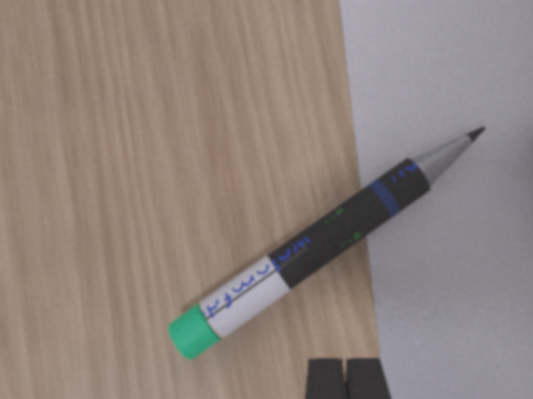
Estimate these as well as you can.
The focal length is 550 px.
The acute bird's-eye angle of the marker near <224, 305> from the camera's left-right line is 34 degrees.
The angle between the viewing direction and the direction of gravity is 6 degrees.
